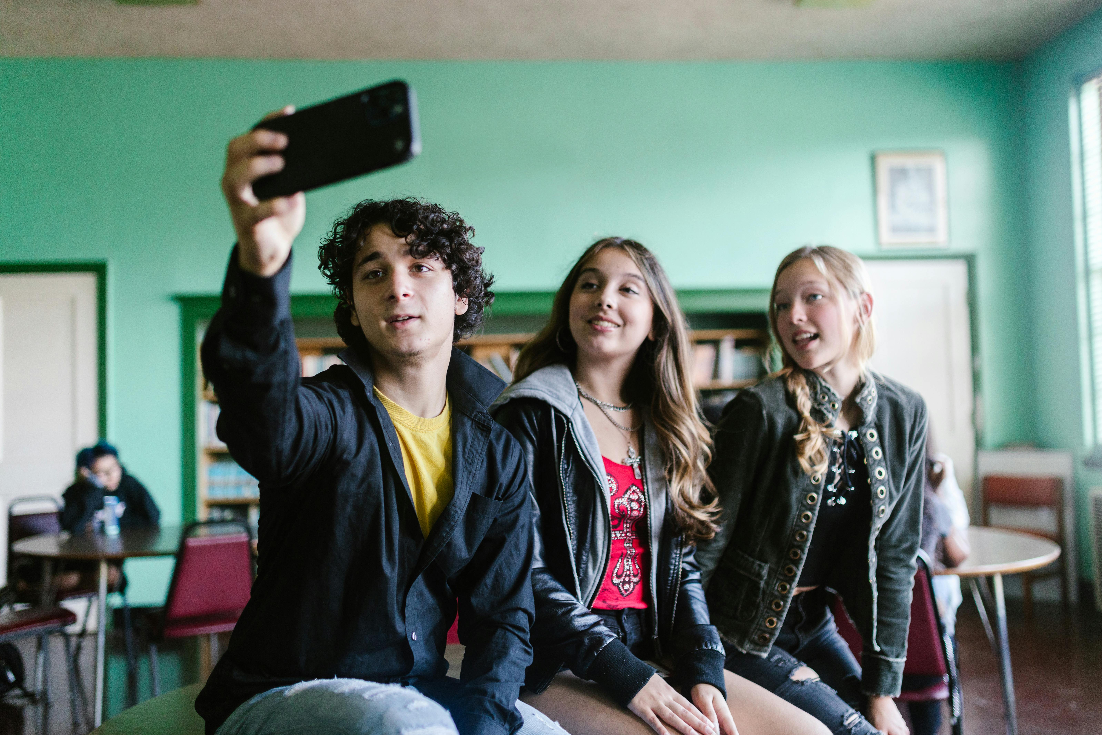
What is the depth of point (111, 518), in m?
3.682
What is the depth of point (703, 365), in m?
5.238
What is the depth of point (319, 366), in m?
5.051
